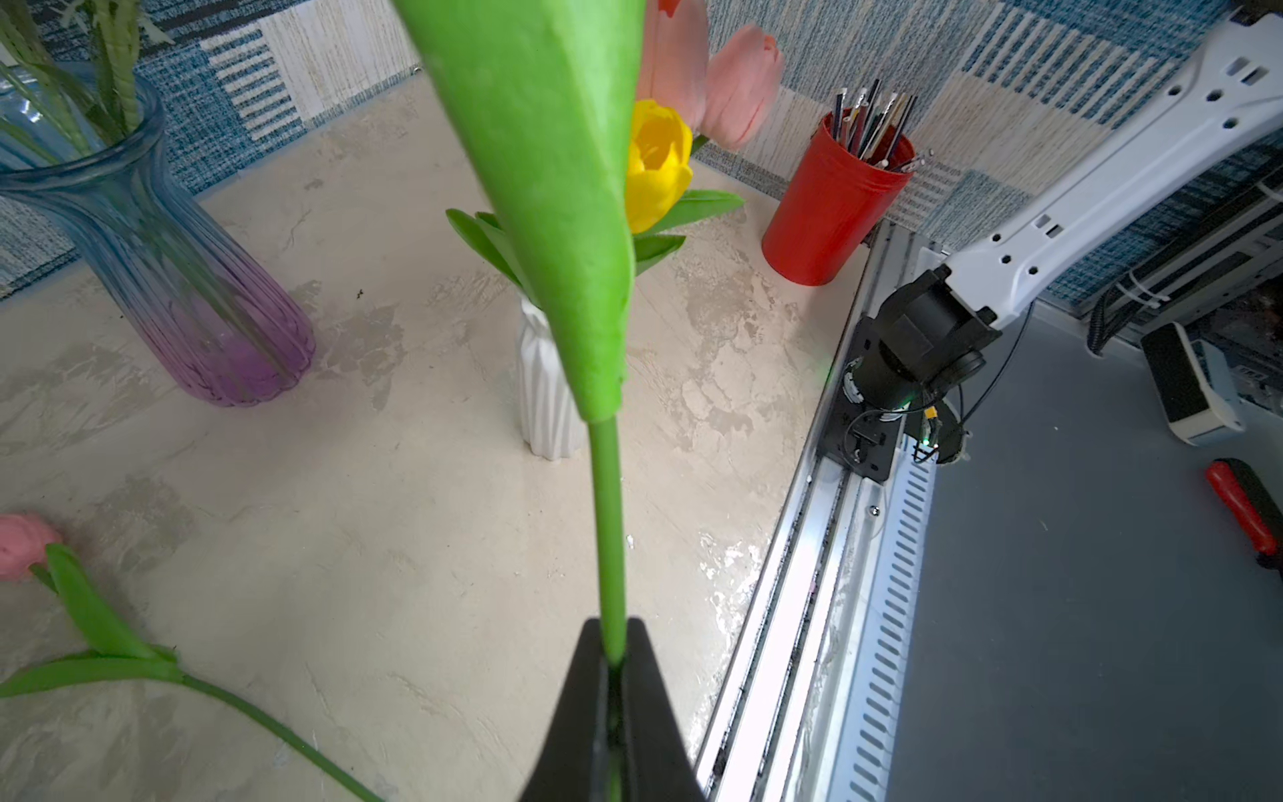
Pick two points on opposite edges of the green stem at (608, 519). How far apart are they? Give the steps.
Real size: about 4.2 cm
Edges: (602, 421), (618, 666)
Size in pixels = sqrt((618 - 602)^2 + (666 - 421)^2) = 246 px
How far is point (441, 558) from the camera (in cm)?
36.1
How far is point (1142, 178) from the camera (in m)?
0.294
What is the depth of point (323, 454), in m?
0.389
